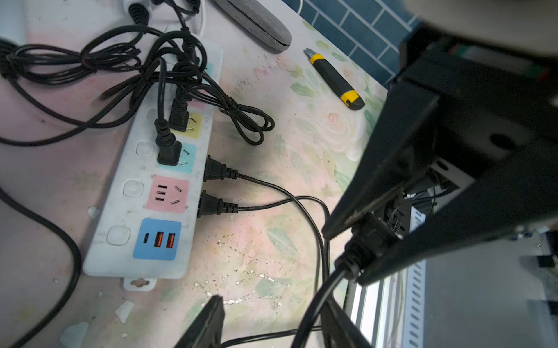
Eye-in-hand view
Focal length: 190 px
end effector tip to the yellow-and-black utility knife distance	41.2 centimetres
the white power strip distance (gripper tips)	15.6 centimetres
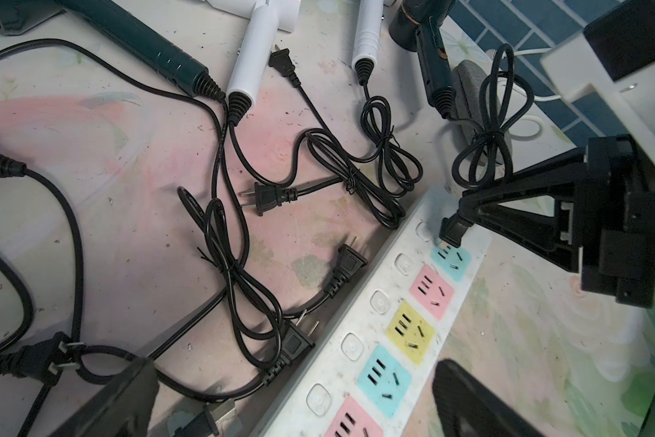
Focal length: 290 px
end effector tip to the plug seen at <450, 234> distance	20.5 centimetres
